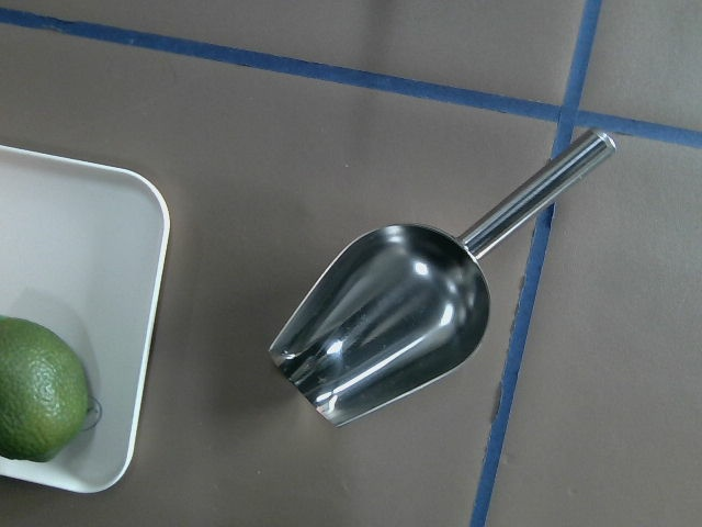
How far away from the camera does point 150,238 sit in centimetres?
34.2

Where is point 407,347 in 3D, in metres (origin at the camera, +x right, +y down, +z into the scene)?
(0.034, 0.053, 0.313)

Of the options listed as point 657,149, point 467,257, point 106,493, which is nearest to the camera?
point 467,257

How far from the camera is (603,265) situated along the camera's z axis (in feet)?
1.084

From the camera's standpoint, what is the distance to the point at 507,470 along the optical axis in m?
0.346

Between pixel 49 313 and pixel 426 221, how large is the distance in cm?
26.6

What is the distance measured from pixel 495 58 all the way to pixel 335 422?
0.839 feet

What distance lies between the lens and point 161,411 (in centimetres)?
35.6

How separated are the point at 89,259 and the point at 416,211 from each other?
224mm

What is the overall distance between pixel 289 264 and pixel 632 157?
9.16 inches

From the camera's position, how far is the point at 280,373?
0.349 metres

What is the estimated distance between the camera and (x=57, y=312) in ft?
1.149

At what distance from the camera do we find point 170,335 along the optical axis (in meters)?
0.351

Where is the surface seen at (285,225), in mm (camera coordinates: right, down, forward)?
(-45, -24, 340)

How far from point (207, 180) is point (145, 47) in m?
0.096

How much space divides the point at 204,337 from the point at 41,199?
0.145 meters

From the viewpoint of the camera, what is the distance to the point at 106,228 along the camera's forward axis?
34.3cm

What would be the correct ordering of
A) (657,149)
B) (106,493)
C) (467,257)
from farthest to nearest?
(106,493)
(657,149)
(467,257)

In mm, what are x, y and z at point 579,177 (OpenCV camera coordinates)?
(124, -46, 276)

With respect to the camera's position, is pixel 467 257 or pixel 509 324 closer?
pixel 467 257

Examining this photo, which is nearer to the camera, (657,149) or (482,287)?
(482,287)

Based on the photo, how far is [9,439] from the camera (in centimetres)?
30.0

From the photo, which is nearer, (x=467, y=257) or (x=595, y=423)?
(x=467, y=257)
